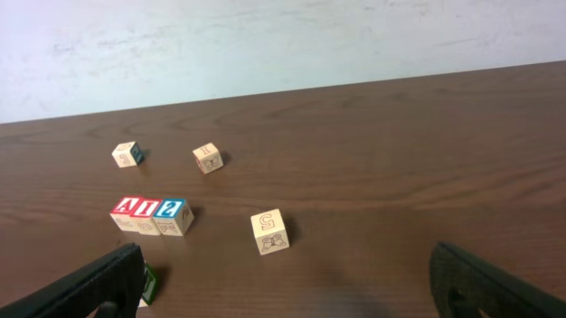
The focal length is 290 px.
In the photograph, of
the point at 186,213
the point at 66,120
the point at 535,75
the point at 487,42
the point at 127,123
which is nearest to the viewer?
the point at 186,213

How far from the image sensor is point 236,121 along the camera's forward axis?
545mm

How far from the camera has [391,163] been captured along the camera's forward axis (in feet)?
1.245

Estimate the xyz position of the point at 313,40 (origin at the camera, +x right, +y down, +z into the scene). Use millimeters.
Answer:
(60, -235, 577)

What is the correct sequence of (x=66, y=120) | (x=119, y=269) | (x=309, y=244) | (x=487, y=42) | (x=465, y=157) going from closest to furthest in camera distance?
(x=119, y=269)
(x=309, y=244)
(x=465, y=157)
(x=487, y=42)
(x=66, y=120)

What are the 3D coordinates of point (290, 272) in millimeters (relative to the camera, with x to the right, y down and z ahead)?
(7, 107, 277)

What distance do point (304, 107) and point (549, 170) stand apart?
0.358m

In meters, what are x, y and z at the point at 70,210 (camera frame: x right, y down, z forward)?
(-0.298, 0.072, 0.408)

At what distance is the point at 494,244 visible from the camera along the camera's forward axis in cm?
26.5

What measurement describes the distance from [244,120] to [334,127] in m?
0.170

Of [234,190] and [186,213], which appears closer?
[186,213]

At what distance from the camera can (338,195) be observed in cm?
34.8

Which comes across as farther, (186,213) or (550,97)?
(550,97)

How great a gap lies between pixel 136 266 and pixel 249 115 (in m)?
0.479

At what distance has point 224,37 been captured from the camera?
1.957ft

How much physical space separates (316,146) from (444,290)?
0.357 metres

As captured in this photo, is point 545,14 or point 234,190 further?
point 545,14

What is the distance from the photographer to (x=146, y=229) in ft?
1.117

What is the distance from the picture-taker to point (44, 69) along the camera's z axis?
69.3 cm

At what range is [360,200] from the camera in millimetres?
336

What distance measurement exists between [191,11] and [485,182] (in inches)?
22.64

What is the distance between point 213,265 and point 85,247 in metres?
0.171

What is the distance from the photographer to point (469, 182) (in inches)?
13.03
